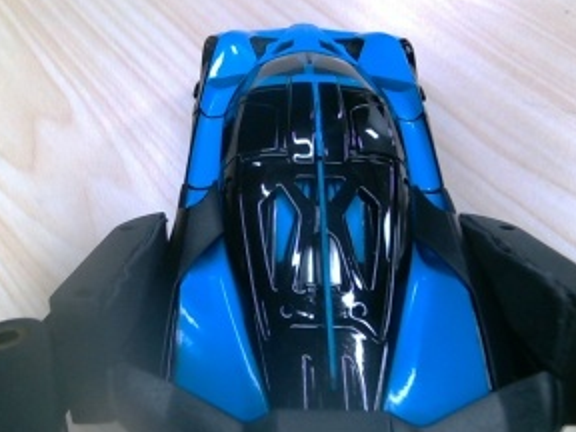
[INFO] spatial distance the blue car at 319,225 to the spot at 523,267: 36 millimetres
[INFO] the blue car at 319,225 depth from viewpoint: 80 millimetres
[INFO] the spot at 253,363 z distance from camera: 72 millimetres
[INFO] larger camera distance the spot at 413,131 or the spot at 461,325: the spot at 413,131
[INFO] lens-to-spot at 251,277 distance: 78 millimetres
[INFO] which farther the spot at 77,195 or the spot at 523,267: the spot at 77,195
[INFO] depth of the spot at 431,365: 73 millimetres
